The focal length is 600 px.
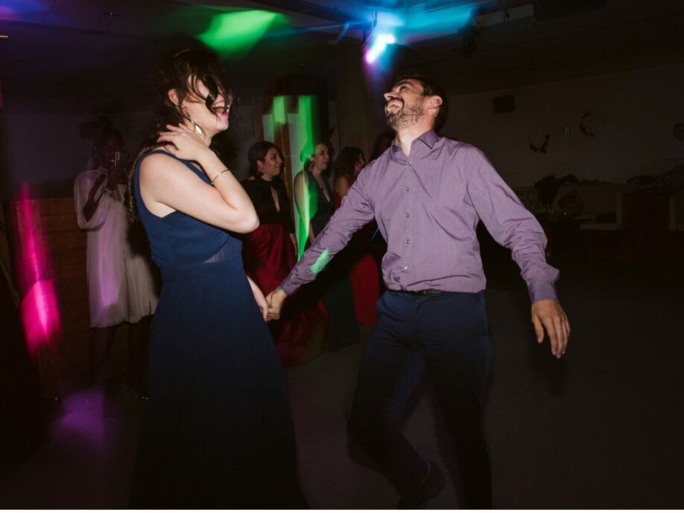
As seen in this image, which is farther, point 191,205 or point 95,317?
point 95,317

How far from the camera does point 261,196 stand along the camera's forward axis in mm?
4031

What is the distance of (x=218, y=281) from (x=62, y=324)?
251 cm

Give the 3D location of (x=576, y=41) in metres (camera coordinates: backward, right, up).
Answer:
(-7.52, 2.96, 2.72)

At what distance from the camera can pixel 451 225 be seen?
1909 mm

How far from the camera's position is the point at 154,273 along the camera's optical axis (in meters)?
3.56

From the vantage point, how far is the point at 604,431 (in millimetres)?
2785

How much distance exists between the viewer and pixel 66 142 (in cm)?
1098

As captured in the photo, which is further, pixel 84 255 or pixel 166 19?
pixel 166 19

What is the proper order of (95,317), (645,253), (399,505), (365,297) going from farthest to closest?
(645,253) > (365,297) > (95,317) > (399,505)

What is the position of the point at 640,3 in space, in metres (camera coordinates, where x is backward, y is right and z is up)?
(-5.93, 2.97, 2.52)

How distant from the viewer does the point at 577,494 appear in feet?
7.38

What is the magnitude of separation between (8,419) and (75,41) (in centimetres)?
480

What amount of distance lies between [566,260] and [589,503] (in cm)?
593

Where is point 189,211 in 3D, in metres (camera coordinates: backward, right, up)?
(-1.50, -0.38, 0.11)

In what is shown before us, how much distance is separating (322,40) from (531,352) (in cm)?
440

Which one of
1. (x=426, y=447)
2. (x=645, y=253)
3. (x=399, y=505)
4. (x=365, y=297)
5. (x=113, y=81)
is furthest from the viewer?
(x=113, y=81)

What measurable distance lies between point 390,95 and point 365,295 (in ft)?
9.62

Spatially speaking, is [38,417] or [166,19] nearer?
[38,417]

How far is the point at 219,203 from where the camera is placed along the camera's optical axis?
59.6 inches

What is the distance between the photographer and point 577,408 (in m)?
3.06

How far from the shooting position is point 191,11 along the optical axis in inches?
211

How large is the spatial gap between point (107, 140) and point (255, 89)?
764 cm
